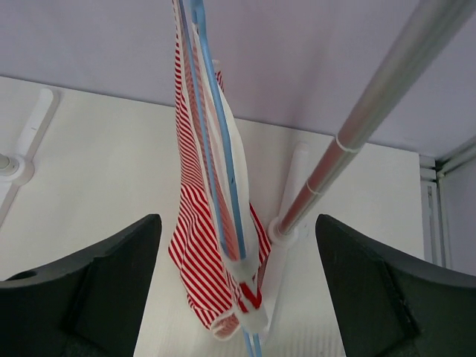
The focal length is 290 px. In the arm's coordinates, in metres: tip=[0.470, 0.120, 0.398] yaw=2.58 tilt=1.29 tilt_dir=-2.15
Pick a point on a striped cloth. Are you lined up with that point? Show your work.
Striped cloth: at (213, 293)
Spot straight below the gripper: (236, 225)
Gap right in the picture: about -0.026 m
Gap up in the picture: about -0.017 m
Picture right, in the arm's axes = (cos(yaw), sin(yaw)) = (cos(2.58), sin(2.58)) = (-0.846, 0.533)
Picture up, in the arm's axes = (-sin(yaw), cos(yaw)) = (-0.533, -0.846)
Move = gap right * picture right + gap up * picture up = -0.026 * (-0.846, 0.533) + (-0.017) * (-0.533, -0.846) = (0.031, 0.001) m
Target = tip + move = (0.470, 0.120) + (0.031, 0.001) = (0.501, 0.121) m
Distance to move = sqrt(0.031^2 + 0.001^2) = 0.031 m
Lined up (within 0.02 m)? 0.031 >= 0.02, so no
